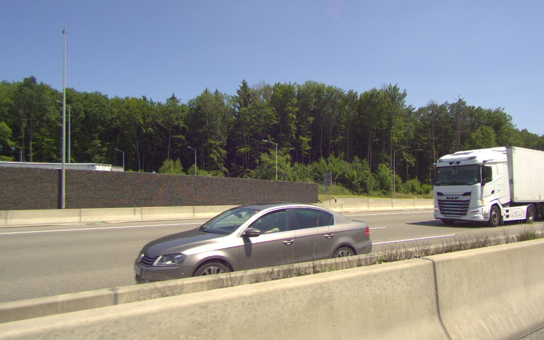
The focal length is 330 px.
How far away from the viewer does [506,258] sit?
12.3 feet

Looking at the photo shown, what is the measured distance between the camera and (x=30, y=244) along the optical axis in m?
10.5

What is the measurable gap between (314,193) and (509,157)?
21.4m

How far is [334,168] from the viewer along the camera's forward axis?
229ft

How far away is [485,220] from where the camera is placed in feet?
60.8

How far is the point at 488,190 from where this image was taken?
1722cm

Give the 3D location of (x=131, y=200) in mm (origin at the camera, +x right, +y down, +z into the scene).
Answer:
(-10601, 2207, 24539)

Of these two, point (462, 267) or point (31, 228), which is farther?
point (31, 228)

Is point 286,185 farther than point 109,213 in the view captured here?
Yes

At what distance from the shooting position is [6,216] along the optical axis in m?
17.3

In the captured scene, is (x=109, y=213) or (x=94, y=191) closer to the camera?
(x=109, y=213)

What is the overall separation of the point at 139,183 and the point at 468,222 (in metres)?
21.6

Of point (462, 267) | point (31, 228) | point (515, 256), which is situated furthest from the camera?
point (31, 228)

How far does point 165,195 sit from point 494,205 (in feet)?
71.2

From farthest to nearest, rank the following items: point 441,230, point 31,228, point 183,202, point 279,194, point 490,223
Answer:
point 279,194
point 183,202
point 490,223
point 31,228
point 441,230

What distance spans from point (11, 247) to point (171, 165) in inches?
2702

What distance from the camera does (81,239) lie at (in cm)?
1144

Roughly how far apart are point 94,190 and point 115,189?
1.38 m

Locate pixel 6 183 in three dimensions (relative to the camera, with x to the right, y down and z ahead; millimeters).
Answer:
(-16815, 844, 20305)

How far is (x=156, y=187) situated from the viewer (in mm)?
25646

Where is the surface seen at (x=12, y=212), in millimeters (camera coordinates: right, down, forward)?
(-14180, 2215, 17504)

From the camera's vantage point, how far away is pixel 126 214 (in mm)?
20490

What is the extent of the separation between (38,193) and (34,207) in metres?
0.90
